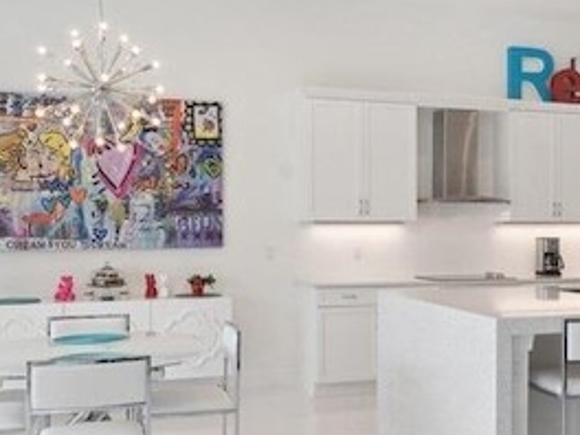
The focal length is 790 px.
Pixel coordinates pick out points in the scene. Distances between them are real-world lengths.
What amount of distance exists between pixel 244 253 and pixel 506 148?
2.48m

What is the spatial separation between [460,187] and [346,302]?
158 cm

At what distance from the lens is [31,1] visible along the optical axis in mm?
6343

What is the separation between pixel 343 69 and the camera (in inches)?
271

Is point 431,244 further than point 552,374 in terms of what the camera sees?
Yes

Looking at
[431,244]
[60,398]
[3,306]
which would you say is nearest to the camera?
[60,398]

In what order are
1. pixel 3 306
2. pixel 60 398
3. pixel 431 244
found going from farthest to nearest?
pixel 431 244
pixel 3 306
pixel 60 398

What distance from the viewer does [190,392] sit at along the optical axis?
4.35 metres

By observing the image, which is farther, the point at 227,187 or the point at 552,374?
the point at 227,187

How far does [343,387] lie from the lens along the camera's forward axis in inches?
249

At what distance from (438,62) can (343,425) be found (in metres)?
3.43

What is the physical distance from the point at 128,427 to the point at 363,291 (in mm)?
3022

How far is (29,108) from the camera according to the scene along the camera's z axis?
6.28m

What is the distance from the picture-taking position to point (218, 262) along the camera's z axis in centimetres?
660

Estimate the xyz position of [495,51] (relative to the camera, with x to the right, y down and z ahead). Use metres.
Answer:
(1.93, -1.55, 7.20)

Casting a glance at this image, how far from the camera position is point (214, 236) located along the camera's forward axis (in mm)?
6577

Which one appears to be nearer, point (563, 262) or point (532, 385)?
point (532, 385)

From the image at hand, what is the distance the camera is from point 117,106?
15.4 feet

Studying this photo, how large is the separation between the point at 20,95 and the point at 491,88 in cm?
400

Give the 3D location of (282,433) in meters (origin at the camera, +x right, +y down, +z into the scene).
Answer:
(-0.04, 1.44, 5.24)

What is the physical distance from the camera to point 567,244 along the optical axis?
7257 millimetres

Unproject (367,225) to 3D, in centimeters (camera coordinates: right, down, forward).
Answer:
(70, 7, 685)

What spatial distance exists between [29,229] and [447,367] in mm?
3726
